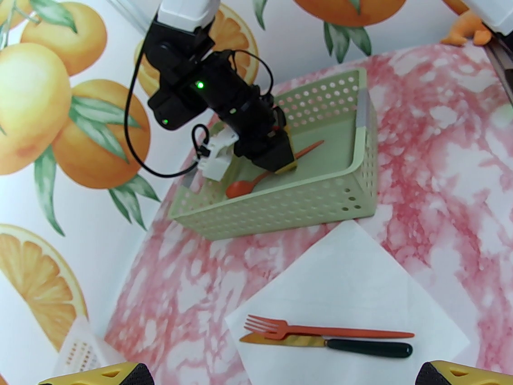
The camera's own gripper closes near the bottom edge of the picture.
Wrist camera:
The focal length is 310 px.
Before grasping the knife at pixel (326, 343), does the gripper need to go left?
No.

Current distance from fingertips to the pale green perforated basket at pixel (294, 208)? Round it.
About 26 centimeters.

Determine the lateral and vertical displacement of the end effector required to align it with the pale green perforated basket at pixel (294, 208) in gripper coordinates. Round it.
3 centimeters to the right / 5 centimeters down.

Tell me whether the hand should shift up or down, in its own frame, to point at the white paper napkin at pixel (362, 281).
Down.

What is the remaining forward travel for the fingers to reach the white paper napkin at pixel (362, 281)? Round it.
About 18 centimeters.

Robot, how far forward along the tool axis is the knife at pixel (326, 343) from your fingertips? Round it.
About 13 centimeters.

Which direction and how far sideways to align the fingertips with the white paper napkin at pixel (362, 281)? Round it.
9 centimeters to the right.

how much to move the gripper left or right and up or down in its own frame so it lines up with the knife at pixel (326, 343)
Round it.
5 centimeters to the right / 14 centimeters down.

